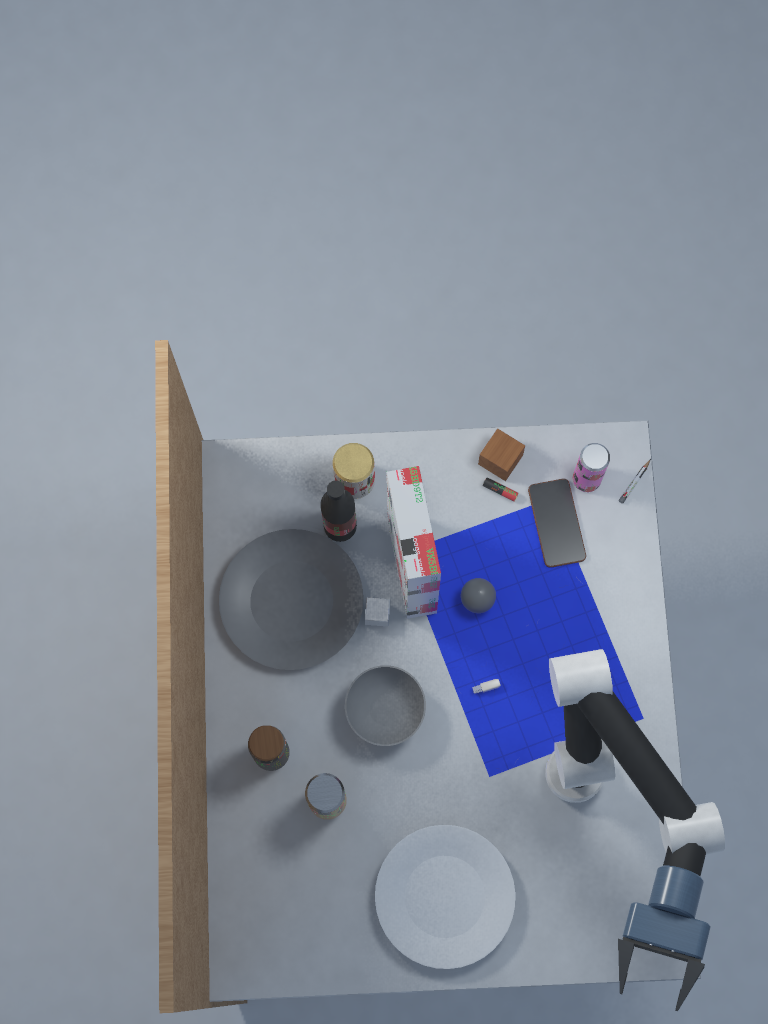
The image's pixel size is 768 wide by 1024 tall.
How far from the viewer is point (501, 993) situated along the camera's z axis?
3438 mm

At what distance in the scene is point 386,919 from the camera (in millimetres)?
2763

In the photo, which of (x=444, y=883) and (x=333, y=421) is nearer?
(x=444, y=883)

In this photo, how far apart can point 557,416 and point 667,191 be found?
0.639 metres

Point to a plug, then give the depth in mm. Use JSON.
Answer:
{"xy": [487, 686], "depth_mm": 2876}

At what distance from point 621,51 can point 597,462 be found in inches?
63.21

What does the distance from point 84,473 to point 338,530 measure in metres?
1.069

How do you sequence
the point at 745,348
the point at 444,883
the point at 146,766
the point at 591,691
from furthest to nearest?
the point at 745,348 → the point at 146,766 → the point at 444,883 → the point at 591,691

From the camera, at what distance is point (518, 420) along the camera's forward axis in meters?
3.790

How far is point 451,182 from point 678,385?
0.740 metres

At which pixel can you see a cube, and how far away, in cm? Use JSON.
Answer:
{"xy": [377, 611], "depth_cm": 288.8}

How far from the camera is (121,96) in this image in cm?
403.2

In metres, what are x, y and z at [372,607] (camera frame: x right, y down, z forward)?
(-0.020, 0.169, 2.890)

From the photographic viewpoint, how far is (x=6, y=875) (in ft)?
11.527

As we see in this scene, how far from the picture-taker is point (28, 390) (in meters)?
3.820

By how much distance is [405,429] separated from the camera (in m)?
3.786

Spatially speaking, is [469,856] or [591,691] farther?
[469,856]

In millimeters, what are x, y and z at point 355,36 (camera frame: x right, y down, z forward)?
(-71, -1183, 4073)

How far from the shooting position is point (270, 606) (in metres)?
2.930
